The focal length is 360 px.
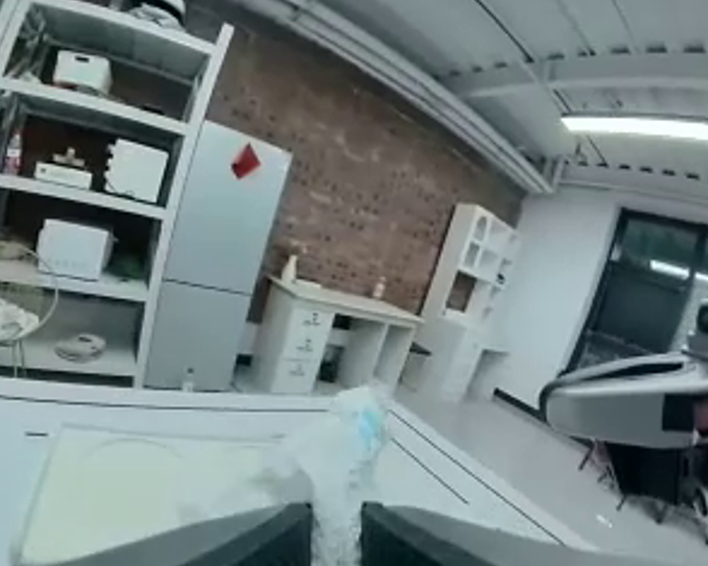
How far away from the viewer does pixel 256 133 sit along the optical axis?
2413mm

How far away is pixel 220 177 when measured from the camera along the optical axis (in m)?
1.78

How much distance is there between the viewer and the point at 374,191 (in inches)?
120.82

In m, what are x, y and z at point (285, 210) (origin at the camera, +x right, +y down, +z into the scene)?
(-0.504, -0.544, 2.670)

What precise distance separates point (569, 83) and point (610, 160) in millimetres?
1665

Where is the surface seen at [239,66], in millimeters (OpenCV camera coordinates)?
(-740, -1476, 2232)

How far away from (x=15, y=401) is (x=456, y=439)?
9.342ft

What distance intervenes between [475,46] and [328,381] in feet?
9.67

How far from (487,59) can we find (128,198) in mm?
2721

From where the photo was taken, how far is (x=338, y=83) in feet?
8.70

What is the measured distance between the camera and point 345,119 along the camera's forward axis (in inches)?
108.89

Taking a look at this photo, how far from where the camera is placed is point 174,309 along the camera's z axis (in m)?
1.79

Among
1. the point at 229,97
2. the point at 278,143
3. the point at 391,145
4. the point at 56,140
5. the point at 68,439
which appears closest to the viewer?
the point at 68,439

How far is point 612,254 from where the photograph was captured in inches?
144.51

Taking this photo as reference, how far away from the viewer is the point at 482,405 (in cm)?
362.0

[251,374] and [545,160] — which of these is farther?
[545,160]

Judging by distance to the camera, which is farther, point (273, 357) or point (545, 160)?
point (545, 160)

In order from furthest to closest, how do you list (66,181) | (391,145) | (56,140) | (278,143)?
(391,145) → (278,143) → (56,140) → (66,181)

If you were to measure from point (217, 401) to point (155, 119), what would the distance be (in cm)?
154.0

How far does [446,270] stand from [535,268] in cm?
127.1

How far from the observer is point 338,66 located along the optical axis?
2615mm

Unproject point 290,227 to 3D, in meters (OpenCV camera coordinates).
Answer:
(-0.477, -0.425, 2.722)

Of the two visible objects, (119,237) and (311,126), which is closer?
(119,237)
